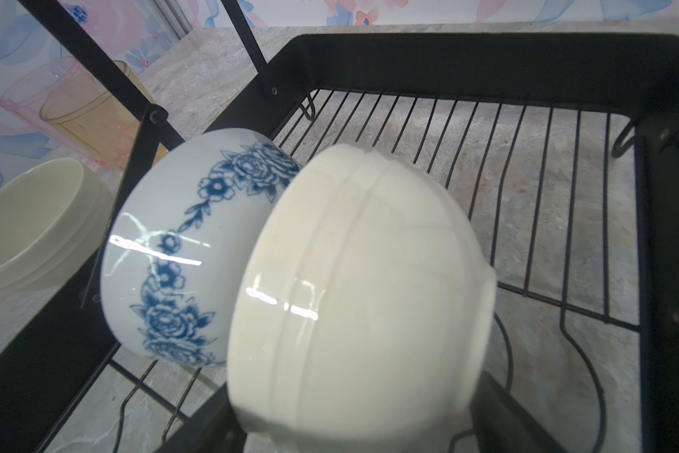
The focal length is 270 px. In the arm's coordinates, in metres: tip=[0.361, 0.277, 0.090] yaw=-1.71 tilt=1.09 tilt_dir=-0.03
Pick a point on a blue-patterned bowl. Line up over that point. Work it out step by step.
Blue-patterned bowl: at (174, 260)
Spot straight below the gripper: (358, 385)
Error right in the picture ~ -0.056 m
Error up in the picture ~ 0.033 m
Picture right, in the arm's axes = (cos(yaw), sin(yaw)) = (cos(-1.71), sin(-1.71)) = (-0.139, -0.990)
Picture up, in the arm's axes = (-sin(yaw), cos(yaw)) = (0.990, -0.139)
Move = error right * picture right + error up * picture up = -0.056 * (-0.139, -0.990) + 0.033 * (0.990, -0.139) = (0.040, 0.051) m
New position = tip + move = (0.361, 0.277) + (0.040, 0.051) = (0.401, 0.328) m
Length of the move = sqrt(0.040**2 + 0.051**2) = 0.065 m
Lined up already (within 0.02 m)? 0.065 >= 0.02, so no
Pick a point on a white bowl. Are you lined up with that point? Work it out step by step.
White bowl: at (359, 290)
Spot straight below the gripper: (358, 385)
Error right in the picture ~ 0.010 m
Error up in the picture ~ 0.014 m
Picture right, in the arm's axes = (cos(yaw), sin(yaw)) = (cos(-1.71), sin(-1.71)) = (-0.139, -0.990)
Picture up, in the arm's axes = (-sin(yaw), cos(yaw)) = (0.990, -0.139)
Move = error right * picture right + error up * picture up = 0.010 * (-0.139, -0.990) + 0.014 * (0.990, -0.139) = (0.012, -0.012) m
New position = tip + move = (0.361, 0.277) + (0.012, -0.012) = (0.373, 0.265) m
Length of the move = sqrt(0.012**2 + (-0.012)**2) = 0.017 m
Lined up (within 0.02 m)? 0.017 < 0.02, so yes
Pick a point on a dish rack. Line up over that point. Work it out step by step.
Dish rack: at (667, 197)
Spot straight below the gripper: (358, 385)
Error right in the picture ~ 0.155 m
Error up in the picture ~ 0.078 m
Picture right, in the arm's axes = (cos(yaw), sin(yaw)) = (cos(-1.71), sin(-1.71)) = (-0.139, -0.990)
Picture up, in the arm's axes = (-sin(yaw), cos(yaw)) = (0.990, -0.139)
Move = error right * picture right + error up * picture up = 0.155 * (-0.139, -0.990) + 0.078 * (0.990, -0.139) = (0.056, -0.164) m
New position = tip + move = (0.361, 0.277) + (0.056, -0.164) = (0.417, 0.113) m
Length of the move = sqrt(0.056**2 + (-0.164)**2) = 0.173 m
Lined up already (within 0.02 m)? 0.173 >= 0.02, so no
